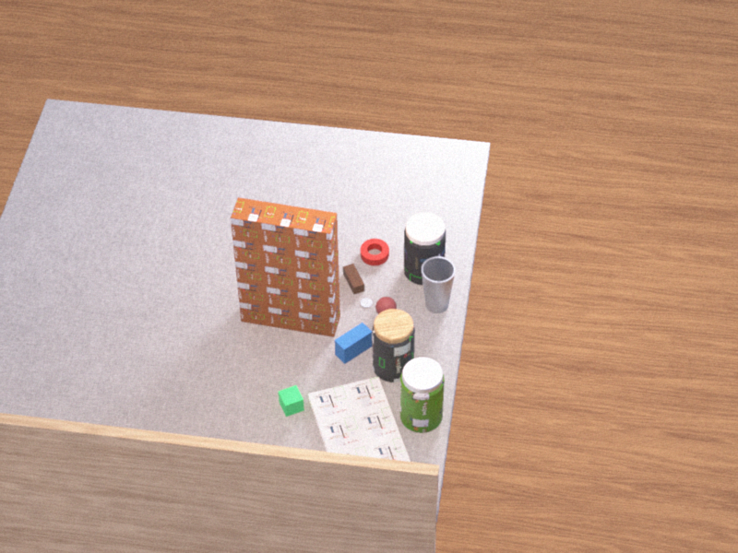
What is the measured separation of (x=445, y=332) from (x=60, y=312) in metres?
0.777

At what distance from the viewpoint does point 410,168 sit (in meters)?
3.647

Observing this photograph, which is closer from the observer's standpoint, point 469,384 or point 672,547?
point 672,547

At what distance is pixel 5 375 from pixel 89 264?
1.041 ft

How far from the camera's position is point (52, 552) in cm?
308.1

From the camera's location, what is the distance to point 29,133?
16.308 ft

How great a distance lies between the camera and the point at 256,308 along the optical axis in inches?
130.99

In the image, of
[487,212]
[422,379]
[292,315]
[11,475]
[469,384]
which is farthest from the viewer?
[487,212]

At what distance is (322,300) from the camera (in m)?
3.262

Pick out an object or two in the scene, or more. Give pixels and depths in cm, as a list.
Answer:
- block (291, 401): 319.8 cm

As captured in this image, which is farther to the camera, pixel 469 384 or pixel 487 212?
pixel 487 212

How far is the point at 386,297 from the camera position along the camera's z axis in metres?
3.360

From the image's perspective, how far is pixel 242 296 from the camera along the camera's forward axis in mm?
3308

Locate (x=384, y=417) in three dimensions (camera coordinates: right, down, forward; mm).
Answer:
(29, 270, 3201)

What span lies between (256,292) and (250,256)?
106 mm

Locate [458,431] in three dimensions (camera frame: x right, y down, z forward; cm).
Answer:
(22.6, 39.5, 426.7)

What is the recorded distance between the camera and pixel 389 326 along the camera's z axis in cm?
318.5

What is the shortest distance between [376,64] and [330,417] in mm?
2158
